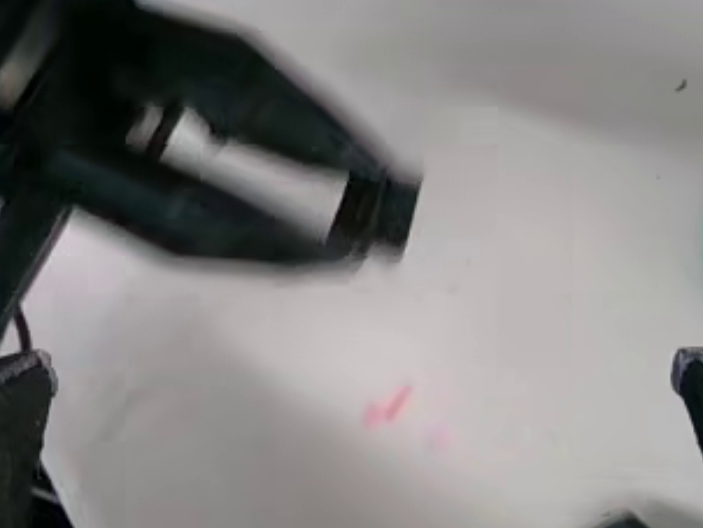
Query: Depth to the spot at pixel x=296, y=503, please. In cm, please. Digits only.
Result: 31.1
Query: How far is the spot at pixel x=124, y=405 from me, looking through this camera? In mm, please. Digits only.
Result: 399
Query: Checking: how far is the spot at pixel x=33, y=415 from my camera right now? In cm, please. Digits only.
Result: 9.5
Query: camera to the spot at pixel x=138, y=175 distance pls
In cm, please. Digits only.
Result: 16.9
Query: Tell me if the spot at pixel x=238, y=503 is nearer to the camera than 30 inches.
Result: yes
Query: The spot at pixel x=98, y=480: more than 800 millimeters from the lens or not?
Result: no
